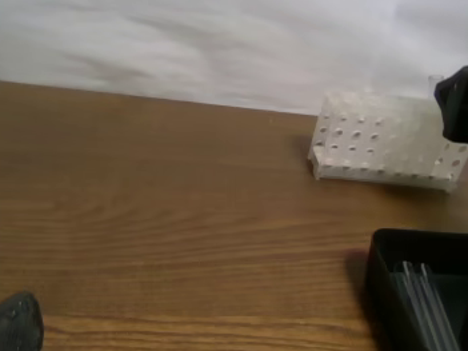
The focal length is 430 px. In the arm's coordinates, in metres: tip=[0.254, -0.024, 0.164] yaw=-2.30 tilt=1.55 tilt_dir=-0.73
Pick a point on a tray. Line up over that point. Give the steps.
Tray: pixel (388, 300)
Going straight down, the gripper lands: below the picture
Gap right in the picture ≈ 0.120 m
Gap up in the picture ≈ 0.172 m
Picture right, in the arm's axes = (cos(yaw), sin(yaw)) = (cos(-2.30), sin(-2.30)) = (-0.666, -0.746)
Picture up, in the arm's axes = (-sin(yaw), cos(yaw)) = (0.746, -0.666)
Move = gap right · picture right + gap up · picture up = 0.120 · (-0.666, -0.746) + 0.172 · (0.746, -0.666) = (0.048, -0.204) m
New position = tip + move = (0.254, -0.024) + (0.048, -0.204) = (0.302, -0.228) m
Length of the move = √(0.048² + (-0.204)²) = 0.210 m
Lined up to begin with (within 0.02 m)? 0.210 ≥ 0.02, so no
